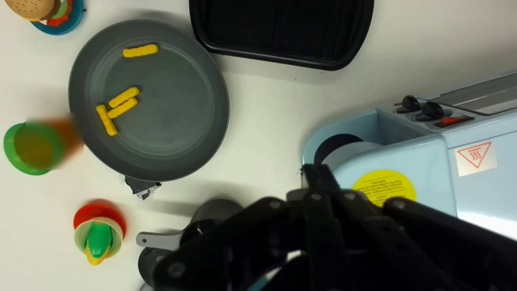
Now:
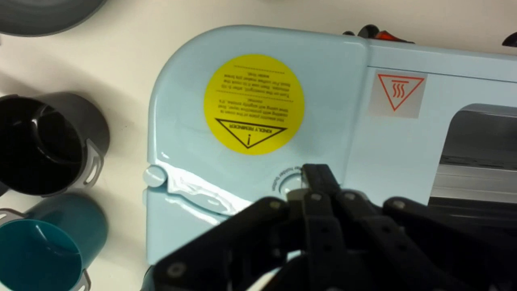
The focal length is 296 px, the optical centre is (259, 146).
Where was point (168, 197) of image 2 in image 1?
hidden
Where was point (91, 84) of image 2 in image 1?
[225, 187]
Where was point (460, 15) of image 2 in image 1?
[492, 26]
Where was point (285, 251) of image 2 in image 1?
on the gripper
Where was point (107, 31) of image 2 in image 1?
[225, 149]
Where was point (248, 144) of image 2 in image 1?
hidden
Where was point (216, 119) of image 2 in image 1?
hidden
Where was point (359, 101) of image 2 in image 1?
[450, 172]
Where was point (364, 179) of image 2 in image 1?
[472, 216]
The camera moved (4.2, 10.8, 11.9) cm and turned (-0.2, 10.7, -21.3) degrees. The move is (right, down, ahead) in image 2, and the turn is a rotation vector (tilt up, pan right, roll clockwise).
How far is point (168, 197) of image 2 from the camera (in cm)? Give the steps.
Same point in image 1: hidden, so can't triangulate
Depth ~ 20.7 cm
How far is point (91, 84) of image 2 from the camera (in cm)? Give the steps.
Same point in image 1: (225, 187)
Lens distortion: small
Corrected for the turn = (225, 187) rotated by (0.2, -10.7, 21.3) degrees = (155, 161)
Parallax in y = 161 - 84 = 77 px
Pixels from centre = 161 - 146 = 15 px
Depth = (focal length * move down - pixels from centre * move ahead) / parallax = (296 * 10.8 - 15 * 11.9) / 77 = (3196.8 - 178.5) / 77 = 3018.3 / 77 = 39.2 cm
